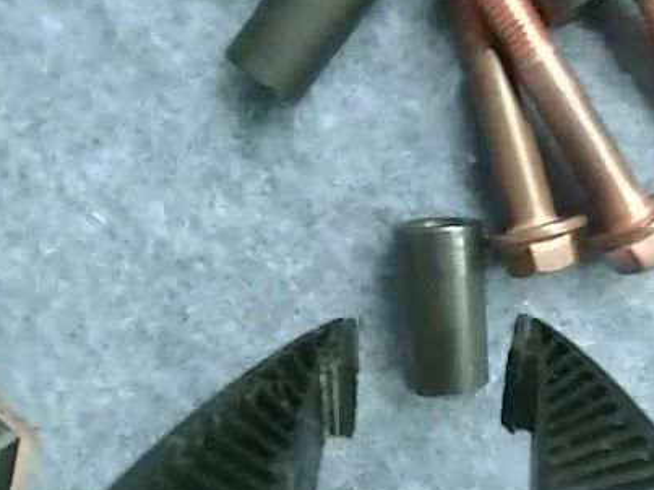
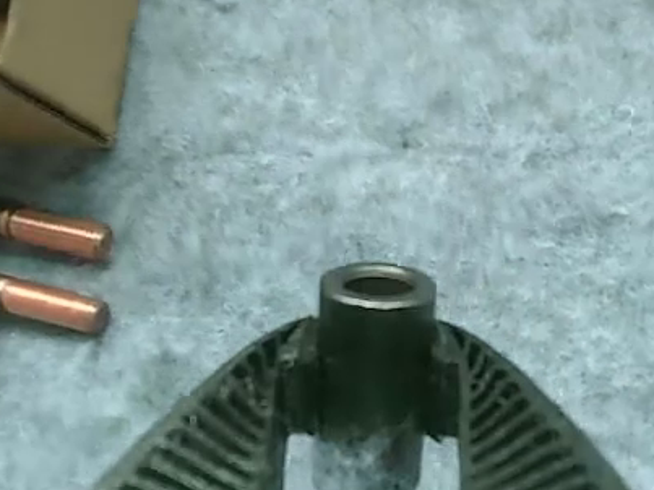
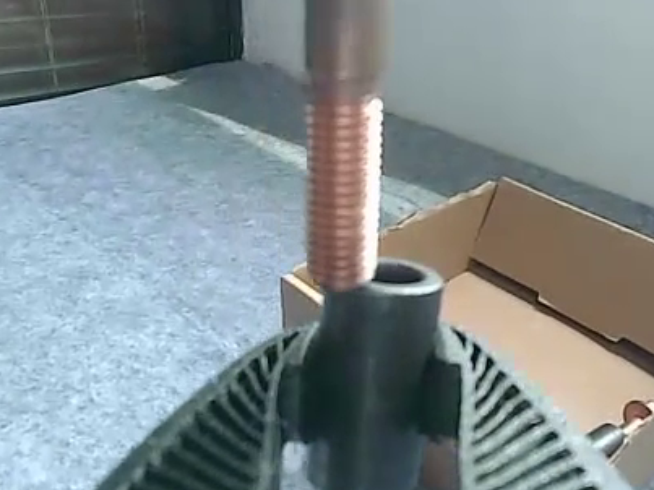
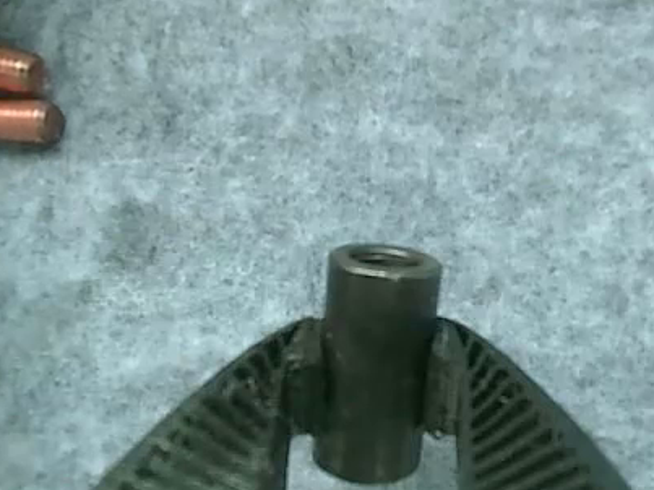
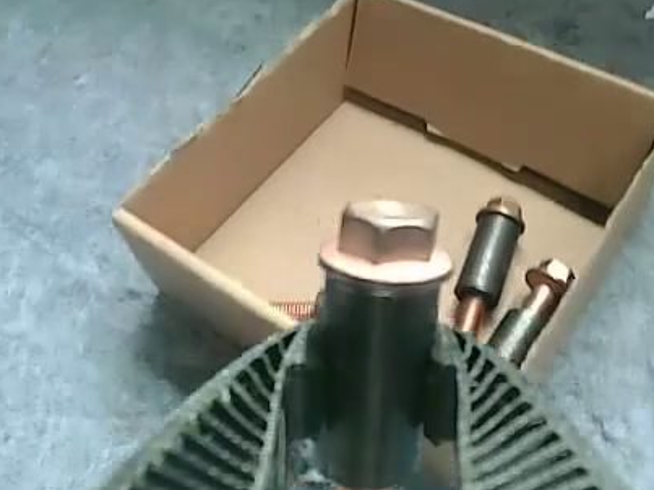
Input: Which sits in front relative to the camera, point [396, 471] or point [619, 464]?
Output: Point [396, 471].
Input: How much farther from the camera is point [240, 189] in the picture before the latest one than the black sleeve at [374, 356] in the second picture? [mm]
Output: 48 millimeters.
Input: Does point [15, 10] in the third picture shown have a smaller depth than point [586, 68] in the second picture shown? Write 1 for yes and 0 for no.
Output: 0
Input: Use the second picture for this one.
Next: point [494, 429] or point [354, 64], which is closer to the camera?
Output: Point [494, 429].
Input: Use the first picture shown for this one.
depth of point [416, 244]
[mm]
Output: 141 millimeters.
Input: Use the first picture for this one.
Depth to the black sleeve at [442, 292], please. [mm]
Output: 141 millimeters.
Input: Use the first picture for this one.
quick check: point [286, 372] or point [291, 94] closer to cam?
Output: Point [286, 372].
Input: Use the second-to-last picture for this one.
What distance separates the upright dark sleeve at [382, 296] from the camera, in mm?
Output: 110 millimeters.
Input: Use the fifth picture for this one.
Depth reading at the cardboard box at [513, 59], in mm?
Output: 288 millimeters.
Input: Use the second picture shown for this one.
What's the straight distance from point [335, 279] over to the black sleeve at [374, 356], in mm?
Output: 14 millimeters.
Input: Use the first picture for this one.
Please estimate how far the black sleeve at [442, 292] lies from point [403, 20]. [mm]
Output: 57 millimeters.
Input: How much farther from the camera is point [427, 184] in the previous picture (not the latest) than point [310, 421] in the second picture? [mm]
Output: 28 millimeters.
